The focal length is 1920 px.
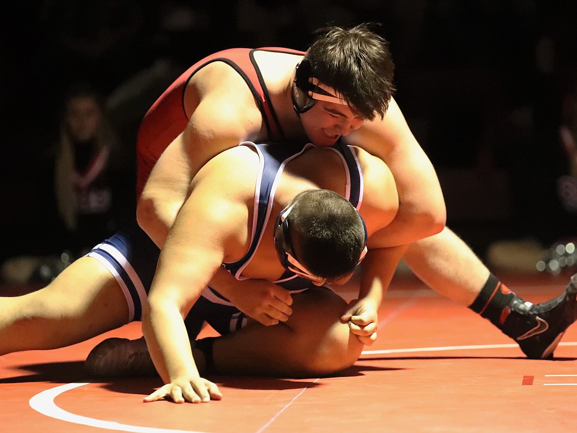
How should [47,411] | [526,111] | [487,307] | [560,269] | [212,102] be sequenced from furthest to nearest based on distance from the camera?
1. [526,111]
2. [560,269]
3. [487,307]
4. [212,102]
5. [47,411]

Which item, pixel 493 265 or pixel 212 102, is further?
pixel 493 265

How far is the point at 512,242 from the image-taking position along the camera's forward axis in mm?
13817

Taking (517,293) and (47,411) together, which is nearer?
(47,411)

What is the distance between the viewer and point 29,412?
4.84 meters

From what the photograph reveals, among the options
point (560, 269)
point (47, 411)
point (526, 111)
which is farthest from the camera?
point (526, 111)

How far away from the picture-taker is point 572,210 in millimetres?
14016

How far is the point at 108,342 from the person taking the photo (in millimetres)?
5984

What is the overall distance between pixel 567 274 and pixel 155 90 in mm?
4023

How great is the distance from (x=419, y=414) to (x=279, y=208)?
0.99m

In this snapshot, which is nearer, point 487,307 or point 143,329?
point 143,329

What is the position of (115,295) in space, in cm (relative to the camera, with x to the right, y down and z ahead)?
(-56, 25, 618)

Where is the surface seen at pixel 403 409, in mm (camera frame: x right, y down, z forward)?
(284, 475, 4737)

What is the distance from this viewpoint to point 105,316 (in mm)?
6176

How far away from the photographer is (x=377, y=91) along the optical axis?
5545 millimetres

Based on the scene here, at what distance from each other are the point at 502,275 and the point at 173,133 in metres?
6.21

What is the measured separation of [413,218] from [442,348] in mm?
1304

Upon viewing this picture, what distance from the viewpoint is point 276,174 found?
17.9 feet

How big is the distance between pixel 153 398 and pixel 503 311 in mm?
2221

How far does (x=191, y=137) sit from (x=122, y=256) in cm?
78

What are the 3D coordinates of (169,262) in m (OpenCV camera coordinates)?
(-0.32, 0.12, 5.10)

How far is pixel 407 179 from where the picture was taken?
5964 millimetres

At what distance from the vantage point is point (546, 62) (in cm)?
1620
